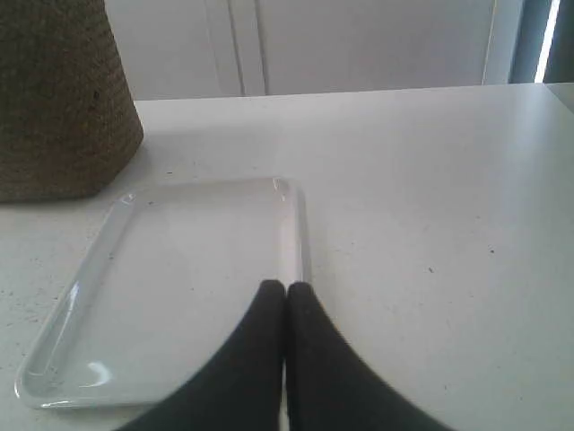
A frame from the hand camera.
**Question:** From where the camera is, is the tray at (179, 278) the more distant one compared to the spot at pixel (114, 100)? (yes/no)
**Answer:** No

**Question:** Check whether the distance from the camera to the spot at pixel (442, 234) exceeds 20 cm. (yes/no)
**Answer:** Yes

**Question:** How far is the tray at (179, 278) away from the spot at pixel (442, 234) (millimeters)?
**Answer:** 235 mm

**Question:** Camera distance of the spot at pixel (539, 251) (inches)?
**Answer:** 15 in

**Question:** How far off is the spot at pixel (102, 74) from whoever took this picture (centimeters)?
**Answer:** 49 cm

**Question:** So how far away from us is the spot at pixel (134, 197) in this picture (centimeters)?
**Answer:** 50 cm

